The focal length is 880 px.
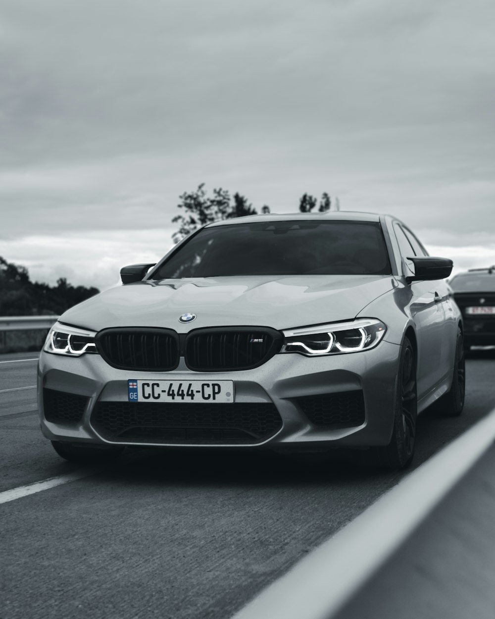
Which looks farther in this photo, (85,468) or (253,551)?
(85,468)

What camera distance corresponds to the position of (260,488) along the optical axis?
15.1ft

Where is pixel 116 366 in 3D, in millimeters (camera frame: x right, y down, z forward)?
(-690, 297, 4637)

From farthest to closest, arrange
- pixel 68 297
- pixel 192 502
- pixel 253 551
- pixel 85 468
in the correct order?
pixel 68 297, pixel 85 468, pixel 192 502, pixel 253 551

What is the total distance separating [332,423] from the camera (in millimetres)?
4520

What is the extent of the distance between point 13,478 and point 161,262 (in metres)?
2.04

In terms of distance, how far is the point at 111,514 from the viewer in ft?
13.2

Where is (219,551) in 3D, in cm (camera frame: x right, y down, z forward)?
(-11, 93, 341)

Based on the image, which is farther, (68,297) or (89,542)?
(68,297)

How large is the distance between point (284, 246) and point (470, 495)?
511 cm

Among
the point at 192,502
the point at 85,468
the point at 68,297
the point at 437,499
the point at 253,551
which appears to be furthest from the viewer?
the point at 68,297

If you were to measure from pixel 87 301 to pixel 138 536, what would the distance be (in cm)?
189

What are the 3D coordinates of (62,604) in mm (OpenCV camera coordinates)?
(-582, 927, 2779)

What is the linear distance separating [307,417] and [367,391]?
13.0 inches

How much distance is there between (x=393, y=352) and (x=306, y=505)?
982mm

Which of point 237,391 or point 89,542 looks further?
point 237,391

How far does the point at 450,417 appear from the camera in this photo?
24.4ft

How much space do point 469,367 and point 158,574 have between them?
10896mm

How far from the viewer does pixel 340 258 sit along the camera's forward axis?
19.4ft

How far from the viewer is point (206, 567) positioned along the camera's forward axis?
3188mm

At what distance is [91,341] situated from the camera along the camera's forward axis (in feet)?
15.5

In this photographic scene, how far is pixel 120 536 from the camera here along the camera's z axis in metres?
3.65

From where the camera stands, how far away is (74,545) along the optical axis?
3516mm
